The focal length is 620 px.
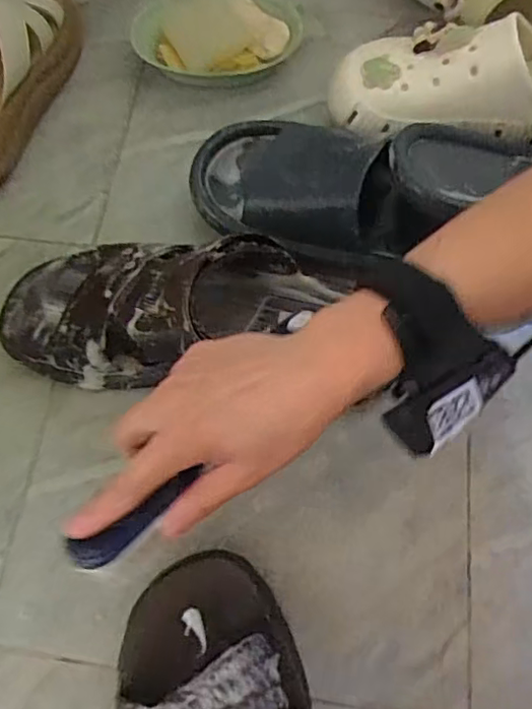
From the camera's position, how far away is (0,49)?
1.702ft

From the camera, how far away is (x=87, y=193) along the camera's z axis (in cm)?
52.9

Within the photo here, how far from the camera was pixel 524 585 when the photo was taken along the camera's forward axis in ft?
1.326

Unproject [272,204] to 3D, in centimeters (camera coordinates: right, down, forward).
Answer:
(0.5, -11.4, 48.1)

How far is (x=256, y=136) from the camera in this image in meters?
0.515

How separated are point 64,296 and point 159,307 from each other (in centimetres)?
11.6

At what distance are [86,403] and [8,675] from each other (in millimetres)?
181

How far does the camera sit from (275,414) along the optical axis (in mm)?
299

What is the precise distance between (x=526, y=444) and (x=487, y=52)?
0.300 m

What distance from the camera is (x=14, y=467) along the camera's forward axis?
0.427m

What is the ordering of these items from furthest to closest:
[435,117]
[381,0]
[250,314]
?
[381,0]
[435,117]
[250,314]

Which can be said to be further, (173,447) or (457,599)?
(457,599)

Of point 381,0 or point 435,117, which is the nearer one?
point 435,117

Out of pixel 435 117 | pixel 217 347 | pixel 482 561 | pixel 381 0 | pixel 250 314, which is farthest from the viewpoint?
pixel 381 0

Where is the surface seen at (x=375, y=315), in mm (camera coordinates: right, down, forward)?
(52, -19, 303)

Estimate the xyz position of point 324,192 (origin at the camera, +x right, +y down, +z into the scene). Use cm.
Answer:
(4.2, -11.8, 46.3)

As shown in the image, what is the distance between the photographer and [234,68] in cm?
57.2

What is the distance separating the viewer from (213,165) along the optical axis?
19.71 inches

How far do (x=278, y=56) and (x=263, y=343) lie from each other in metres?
0.366

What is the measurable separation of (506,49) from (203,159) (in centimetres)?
24.7

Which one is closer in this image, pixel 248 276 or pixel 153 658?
pixel 153 658

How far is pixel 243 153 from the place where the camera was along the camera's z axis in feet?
1.659

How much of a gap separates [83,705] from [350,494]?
0.704ft
